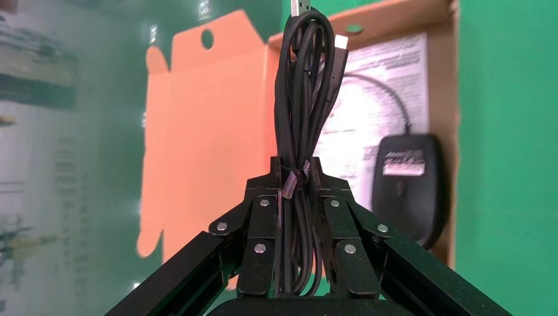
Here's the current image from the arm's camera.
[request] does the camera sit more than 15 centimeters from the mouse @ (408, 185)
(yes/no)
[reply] yes
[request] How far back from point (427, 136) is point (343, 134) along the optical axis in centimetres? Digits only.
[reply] 5.6
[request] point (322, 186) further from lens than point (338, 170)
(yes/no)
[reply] no
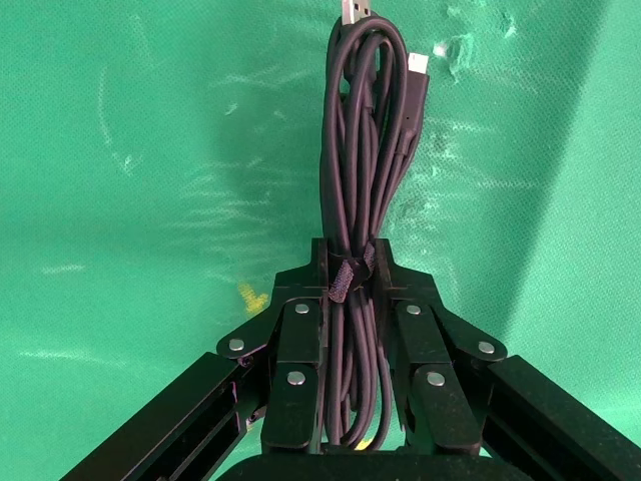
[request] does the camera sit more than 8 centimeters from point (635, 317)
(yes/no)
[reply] yes
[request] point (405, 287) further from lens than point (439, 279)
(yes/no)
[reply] no
